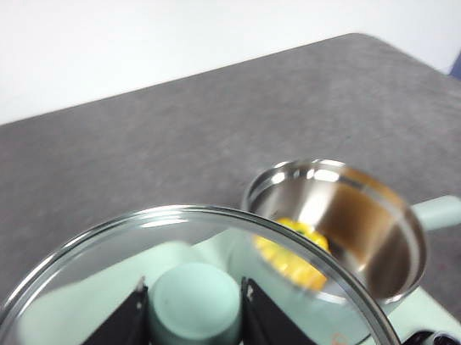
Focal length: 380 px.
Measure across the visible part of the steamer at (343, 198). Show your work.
Real size ~ 13.9 cm
Edges: (292, 161), (426, 258)
Size in pixels = sqrt((426 - 292)**2 + (258 - 161)**2) = 165 px
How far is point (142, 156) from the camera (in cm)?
58.5
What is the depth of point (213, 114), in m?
0.68
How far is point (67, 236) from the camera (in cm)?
47.2
